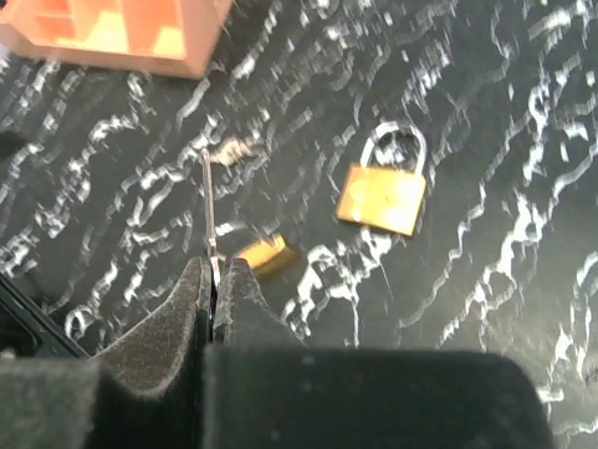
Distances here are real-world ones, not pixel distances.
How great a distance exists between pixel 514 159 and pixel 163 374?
44.1cm

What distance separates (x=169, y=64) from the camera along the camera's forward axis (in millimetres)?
583

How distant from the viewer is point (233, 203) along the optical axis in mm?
535

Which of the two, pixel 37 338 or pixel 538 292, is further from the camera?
pixel 37 338

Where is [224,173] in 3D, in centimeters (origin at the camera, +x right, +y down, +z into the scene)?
(-7.7, -5.2, 54.8)

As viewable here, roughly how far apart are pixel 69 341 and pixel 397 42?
45.1cm

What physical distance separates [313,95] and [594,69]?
0.24 meters

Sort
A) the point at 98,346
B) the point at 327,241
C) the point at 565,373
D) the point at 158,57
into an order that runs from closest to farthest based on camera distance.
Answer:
the point at 565,373 < the point at 327,241 < the point at 98,346 < the point at 158,57

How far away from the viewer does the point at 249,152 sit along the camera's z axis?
545 mm

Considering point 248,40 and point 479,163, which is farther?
point 248,40

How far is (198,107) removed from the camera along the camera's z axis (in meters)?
0.58

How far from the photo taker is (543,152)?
45.4 centimetres

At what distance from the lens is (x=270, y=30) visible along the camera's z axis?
1.917ft

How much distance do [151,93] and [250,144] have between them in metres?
0.16

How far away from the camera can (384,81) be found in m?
0.52

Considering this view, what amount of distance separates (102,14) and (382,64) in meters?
0.36

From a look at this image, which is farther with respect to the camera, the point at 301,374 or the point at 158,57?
the point at 158,57

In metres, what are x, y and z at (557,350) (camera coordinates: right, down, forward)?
(0.185, 0.090, 0.410)

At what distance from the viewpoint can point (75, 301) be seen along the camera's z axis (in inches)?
22.16

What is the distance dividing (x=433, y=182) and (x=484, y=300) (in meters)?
0.11

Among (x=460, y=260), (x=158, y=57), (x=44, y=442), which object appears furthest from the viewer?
(x=158, y=57)

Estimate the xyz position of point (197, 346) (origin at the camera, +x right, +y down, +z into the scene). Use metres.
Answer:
(-0.017, 0.020, 0.088)

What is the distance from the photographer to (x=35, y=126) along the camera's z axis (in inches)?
26.21
